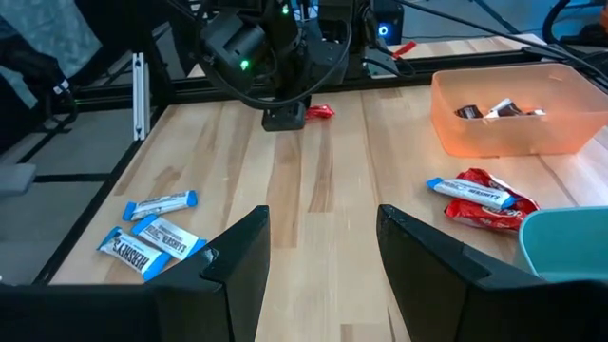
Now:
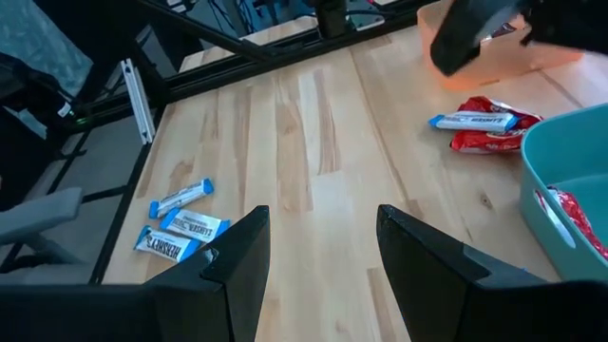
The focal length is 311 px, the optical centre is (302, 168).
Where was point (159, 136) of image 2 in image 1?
[152, 135]
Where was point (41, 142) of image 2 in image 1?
[26, 111]
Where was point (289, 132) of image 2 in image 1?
[286, 162]
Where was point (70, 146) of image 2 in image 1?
[54, 122]
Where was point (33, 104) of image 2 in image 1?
[30, 75]
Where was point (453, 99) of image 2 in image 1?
[453, 165]
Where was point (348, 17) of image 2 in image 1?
[365, 64]
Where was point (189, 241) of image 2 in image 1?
[159, 254]
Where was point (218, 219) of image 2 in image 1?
[194, 237]
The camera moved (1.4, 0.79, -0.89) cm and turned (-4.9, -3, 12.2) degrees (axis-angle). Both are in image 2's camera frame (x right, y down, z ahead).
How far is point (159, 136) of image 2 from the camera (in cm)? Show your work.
In image 1: (152, 135)
Lens distortion: small
With the camera's turn undone = (152, 135) rotated by (4.9, 3, -12.2) degrees = (164, 140)
Disparity in x = 164 - 159 = 5 px, too small to triangulate
Depth by eye ≈ 55.0 cm
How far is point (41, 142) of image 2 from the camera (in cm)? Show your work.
In image 1: (26, 111)
Lens distortion: small
With the camera's turn undone = (26, 111) rotated by (4.9, 3, -12.2) degrees = (43, 143)
Disparity in x = 43 - 41 = 2 px, too small to triangulate
Depth by eye ≈ 226.7 cm
